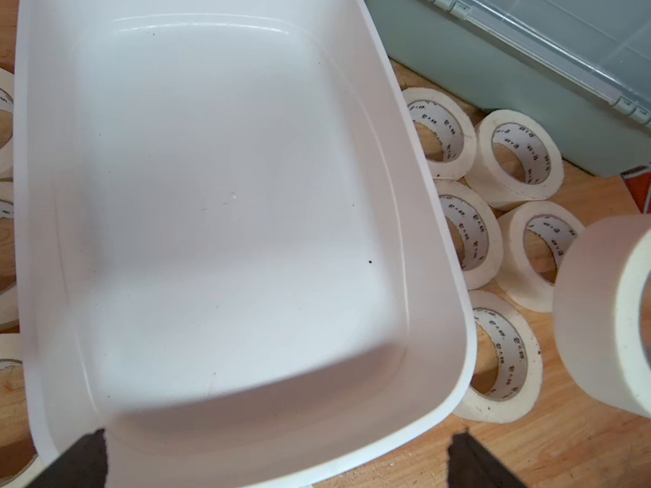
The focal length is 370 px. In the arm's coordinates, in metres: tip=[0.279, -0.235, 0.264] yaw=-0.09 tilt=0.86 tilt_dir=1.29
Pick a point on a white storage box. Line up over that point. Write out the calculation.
White storage box: pixel (246, 308)
Going straight down, the gripper lands at: (211, 412)
Gap right in the image ≈ 0.027 m
Gap up in the image ≈ 0.085 m
Image right, in the arm's axes = (cos(yaw), sin(yaw)) = (cos(-0.09), sin(-0.09)) = (0.996, -0.090)
Image up, in the arm's axes = (-sin(yaw), cos(yaw)) = (0.090, 0.996)
Move = gap right · image right + gap up · image up = 0.027 · (0.996, -0.090) + 0.085 · (0.090, 0.996) = (0.035, 0.082) m
New position = tip + move = (0.279, -0.235) + (0.035, 0.082) = (0.314, -0.153) m
Distance to move = √(0.035² + 0.082²) = 0.089 m
Already lined up (within 0.02 m)? 0.089 ≥ 0.02, so no
